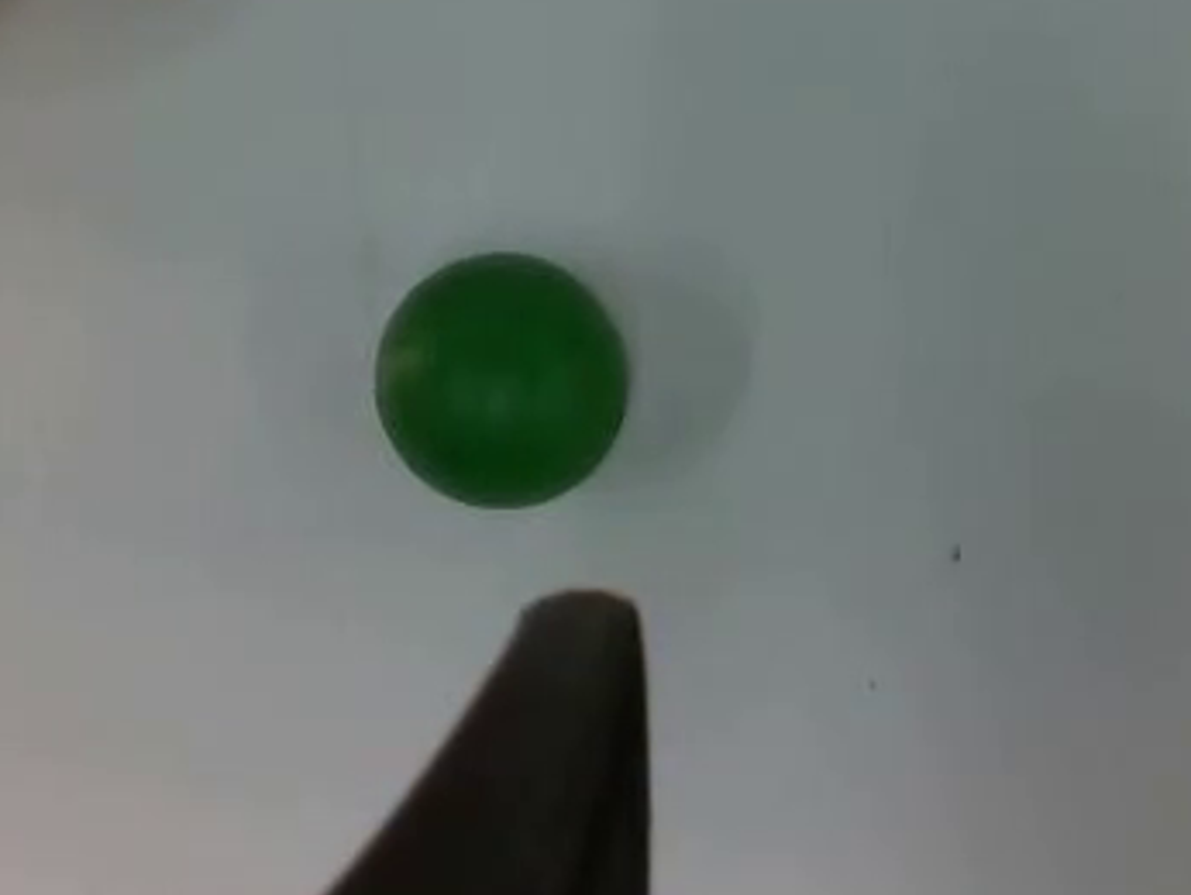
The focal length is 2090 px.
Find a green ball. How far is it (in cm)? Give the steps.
Pixel: (500, 370)
Edge pixels: (414, 469), (590, 294)
Size in pixels = √((590 − 414)² + (469 − 294)²) = 248 px
Physical size ≈ 4.1 cm
Depth = focal length × physical size ÷ size in pixels = 2090 × 4.1 ÷ 248 = 34.6 cm
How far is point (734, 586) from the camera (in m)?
0.369
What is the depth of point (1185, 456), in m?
0.371
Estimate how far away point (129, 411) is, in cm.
38.6
